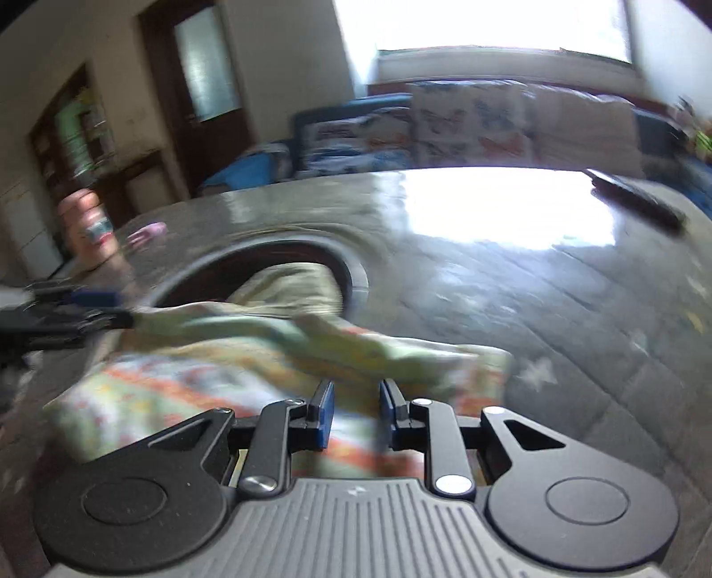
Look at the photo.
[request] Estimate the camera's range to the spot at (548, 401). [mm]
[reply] approximately 152 mm
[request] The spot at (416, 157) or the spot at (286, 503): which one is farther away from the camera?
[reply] the spot at (416, 157)
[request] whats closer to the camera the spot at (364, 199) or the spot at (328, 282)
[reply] the spot at (328, 282)
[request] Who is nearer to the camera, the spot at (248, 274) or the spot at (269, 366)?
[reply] the spot at (269, 366)
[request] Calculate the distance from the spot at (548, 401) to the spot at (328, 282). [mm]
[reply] approximately 173 mm
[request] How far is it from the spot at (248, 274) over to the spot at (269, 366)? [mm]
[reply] approximately 167 mm
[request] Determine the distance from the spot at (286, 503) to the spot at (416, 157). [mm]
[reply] approximately 1706 mm
